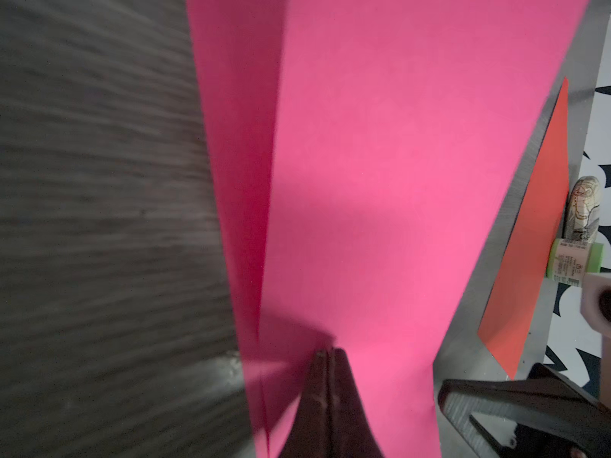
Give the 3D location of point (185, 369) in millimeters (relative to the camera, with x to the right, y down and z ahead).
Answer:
(-30, 33, 67)

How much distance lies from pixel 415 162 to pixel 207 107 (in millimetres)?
55

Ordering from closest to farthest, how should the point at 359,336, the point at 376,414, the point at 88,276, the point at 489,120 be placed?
the point at 88,276
the point at 489,120
the point at 359,336
the point at 376,414

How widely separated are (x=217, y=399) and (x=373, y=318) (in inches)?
2.29

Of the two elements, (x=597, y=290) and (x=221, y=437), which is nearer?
(x=221, y=437)

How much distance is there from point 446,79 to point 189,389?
0.098 m

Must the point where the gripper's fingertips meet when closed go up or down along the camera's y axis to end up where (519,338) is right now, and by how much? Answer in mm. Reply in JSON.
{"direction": "down", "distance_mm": 89}

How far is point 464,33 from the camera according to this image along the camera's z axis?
5.7cm

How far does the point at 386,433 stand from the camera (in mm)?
127

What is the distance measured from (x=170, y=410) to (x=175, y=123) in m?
0.064

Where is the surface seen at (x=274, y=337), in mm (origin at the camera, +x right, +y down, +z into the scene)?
(-9, 31, 81)

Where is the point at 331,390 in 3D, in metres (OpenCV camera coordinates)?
(0.008, 0.043, 0.074)

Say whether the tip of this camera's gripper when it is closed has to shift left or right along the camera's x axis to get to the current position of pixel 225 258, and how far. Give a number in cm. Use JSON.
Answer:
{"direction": "left", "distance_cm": 2.7}

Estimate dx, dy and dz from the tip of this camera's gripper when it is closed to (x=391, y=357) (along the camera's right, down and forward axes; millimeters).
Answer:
(32, 6, 18)

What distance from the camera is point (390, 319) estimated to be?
0.104 meters

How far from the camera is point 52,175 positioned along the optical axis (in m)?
0.046

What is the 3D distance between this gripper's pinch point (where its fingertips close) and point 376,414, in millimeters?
49

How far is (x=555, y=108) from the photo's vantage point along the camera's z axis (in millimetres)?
268

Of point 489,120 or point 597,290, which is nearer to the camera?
point 489,120

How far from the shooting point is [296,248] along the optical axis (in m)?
0.075

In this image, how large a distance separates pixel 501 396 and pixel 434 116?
14.9cm

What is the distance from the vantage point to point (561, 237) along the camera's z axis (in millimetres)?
426

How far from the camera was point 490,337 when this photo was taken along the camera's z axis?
0.239 meters

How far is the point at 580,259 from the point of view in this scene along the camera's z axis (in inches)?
13.89

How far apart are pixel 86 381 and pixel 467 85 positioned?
10.8 cm

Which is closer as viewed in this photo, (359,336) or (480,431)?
(359,336)

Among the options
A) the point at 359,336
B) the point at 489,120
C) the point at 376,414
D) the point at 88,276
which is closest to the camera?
the point at 88,276
